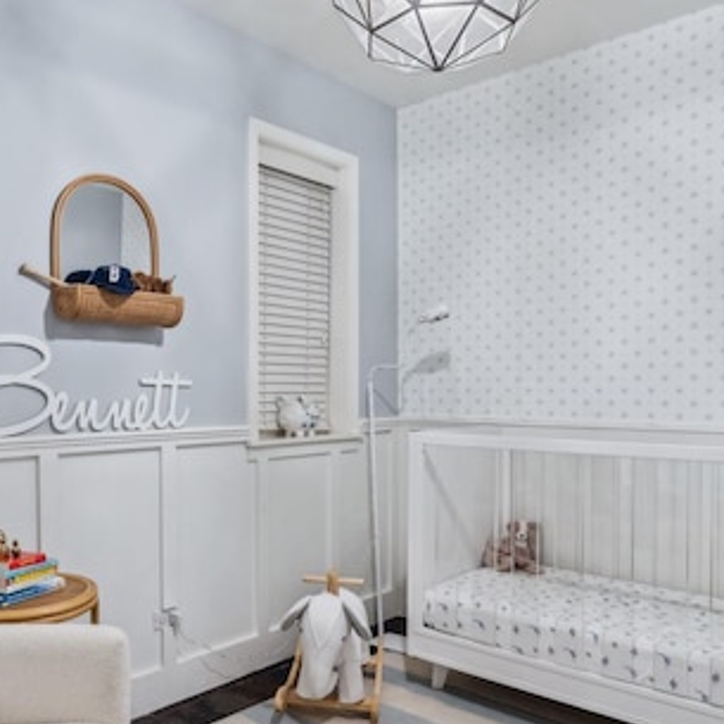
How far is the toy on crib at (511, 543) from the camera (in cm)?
286.5
